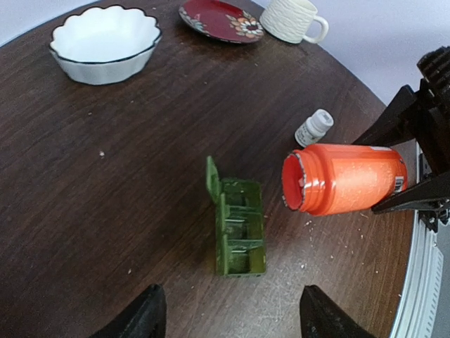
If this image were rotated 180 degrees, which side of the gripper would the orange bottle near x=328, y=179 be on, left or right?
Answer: left
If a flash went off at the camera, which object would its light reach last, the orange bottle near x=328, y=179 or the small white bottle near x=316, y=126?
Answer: the small white bottle
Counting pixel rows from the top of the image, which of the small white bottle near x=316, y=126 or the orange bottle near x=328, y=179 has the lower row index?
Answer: the small white bottle
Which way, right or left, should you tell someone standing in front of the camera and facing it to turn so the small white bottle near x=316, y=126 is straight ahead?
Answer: left
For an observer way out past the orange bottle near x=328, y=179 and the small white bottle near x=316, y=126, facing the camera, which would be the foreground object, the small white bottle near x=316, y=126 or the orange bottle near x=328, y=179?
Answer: the small white bottle
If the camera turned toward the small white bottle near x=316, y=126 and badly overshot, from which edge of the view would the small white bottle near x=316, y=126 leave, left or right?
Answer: left
